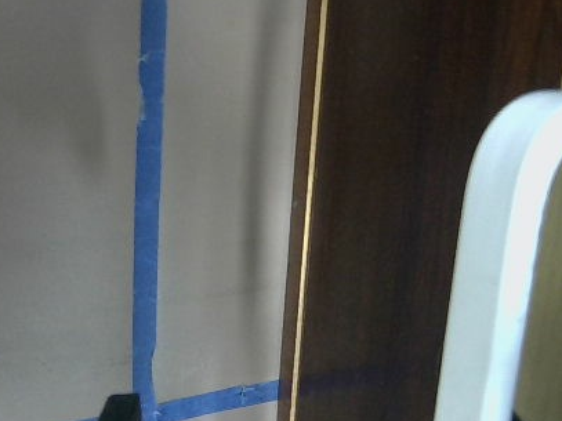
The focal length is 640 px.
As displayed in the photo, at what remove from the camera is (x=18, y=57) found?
21.4cm

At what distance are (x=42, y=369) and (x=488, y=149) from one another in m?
0.187

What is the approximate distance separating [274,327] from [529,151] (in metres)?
0.183

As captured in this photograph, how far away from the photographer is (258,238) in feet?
0.903

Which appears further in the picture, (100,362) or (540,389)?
(100,362)

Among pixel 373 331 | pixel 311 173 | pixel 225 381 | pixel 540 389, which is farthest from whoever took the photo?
pixel 225 381

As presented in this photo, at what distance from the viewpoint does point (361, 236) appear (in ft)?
0.780

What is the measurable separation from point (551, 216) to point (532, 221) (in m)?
0.021

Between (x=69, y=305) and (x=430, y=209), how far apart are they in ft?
0.453

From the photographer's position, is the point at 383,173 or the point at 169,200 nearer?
the point at 383,173

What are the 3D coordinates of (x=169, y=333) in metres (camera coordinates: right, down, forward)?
(-0.046, 0.051, 0.265)

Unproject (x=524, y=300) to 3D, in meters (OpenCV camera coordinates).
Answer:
(0.047, 0.017, 0.129)

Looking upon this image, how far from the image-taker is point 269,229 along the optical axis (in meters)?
0.277

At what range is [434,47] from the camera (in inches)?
7.82

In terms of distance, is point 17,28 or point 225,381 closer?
point 17,28

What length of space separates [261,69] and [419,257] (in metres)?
0.101

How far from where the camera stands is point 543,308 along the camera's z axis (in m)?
0.148

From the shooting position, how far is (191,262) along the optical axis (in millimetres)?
263

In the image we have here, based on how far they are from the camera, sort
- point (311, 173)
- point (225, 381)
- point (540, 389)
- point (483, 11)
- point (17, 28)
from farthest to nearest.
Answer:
point (225, 381), point (311, 173), point (17, 28), point (483, 11), point (540, 389)

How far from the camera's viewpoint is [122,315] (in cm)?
25.4

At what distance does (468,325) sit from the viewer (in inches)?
5.24

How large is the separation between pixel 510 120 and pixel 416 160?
7.7 cm

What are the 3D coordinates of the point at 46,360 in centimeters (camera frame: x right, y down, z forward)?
(-9.0, 5.7, 24.3)
